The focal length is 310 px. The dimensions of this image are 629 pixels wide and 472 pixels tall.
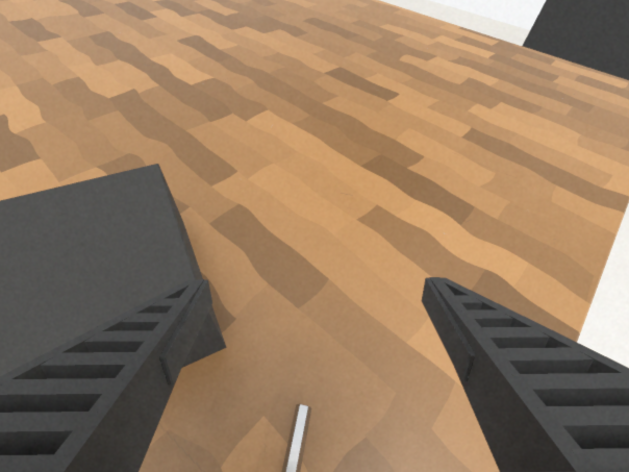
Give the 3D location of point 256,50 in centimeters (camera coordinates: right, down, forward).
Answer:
(-8.4, -26.9, 45.3)

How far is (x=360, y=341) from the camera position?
0.621 ft

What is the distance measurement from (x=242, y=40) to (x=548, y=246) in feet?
1.59

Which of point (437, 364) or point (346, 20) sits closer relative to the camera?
point (437, 364)

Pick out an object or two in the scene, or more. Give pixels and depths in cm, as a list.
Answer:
- box (81, 264): 14.7 cm

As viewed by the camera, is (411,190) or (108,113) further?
(108,113)

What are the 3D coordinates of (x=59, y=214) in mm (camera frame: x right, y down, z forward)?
(-135, -11, 165)

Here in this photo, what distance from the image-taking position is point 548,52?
190.1cm

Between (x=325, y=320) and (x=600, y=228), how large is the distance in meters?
0.26

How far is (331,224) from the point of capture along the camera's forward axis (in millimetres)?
249

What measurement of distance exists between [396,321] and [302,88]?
0.32 m

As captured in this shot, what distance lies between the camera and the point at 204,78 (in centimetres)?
39.1

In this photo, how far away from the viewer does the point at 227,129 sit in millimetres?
324

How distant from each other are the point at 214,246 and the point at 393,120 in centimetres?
24.9

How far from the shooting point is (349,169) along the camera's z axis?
0.964 feet

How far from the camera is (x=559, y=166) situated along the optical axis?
1.035 ft

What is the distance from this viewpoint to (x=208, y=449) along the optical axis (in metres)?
0.15
